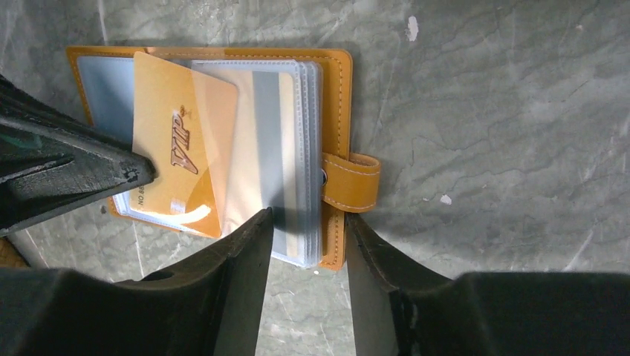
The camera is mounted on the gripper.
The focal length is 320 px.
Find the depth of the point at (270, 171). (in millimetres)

141 millimeters

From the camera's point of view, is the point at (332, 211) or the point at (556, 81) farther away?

The point at (332, 211)

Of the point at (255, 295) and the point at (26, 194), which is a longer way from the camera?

The point at (26, 194)

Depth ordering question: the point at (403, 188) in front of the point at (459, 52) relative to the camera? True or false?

False

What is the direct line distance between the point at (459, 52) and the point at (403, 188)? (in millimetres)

57 millimeters

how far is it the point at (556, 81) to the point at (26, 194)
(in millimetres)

231 millimeters

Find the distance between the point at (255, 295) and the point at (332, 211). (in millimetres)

56 millimeters

